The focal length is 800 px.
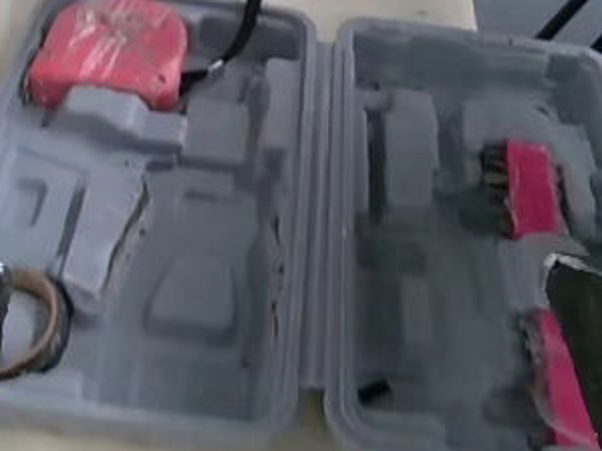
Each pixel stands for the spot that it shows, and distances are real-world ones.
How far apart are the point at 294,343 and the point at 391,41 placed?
0.159 metres

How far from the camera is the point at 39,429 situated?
9.05 inches

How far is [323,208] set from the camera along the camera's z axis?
0.896 feet

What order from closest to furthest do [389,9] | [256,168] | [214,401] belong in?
[214,401] < [256,168] < [389,9]

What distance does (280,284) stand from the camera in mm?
254

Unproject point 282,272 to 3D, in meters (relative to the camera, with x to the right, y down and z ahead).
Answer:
(-0.006, 0.015, 0.256)

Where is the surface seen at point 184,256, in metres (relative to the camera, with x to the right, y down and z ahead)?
(-0.039, 0.010, 0.265)

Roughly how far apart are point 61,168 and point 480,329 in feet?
0.506

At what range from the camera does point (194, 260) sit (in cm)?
26.3

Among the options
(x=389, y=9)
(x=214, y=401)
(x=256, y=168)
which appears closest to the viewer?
(x=214, y=401)

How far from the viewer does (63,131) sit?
29.5 centimetres

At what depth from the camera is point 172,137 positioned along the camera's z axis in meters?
0.295

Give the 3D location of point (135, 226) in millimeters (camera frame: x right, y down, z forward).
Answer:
(-57, 0, 271)

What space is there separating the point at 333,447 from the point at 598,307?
155 mm

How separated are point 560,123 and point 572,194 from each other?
4.3 centimetres

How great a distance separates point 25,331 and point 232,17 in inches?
6.58

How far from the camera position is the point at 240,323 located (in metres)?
0.249

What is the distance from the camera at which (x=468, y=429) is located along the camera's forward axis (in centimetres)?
23.7

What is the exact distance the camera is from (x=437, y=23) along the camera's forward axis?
1.245 ft

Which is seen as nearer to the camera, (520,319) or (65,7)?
(520,319)

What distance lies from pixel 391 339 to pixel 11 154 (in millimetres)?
151

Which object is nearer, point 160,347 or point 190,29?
point 160,347
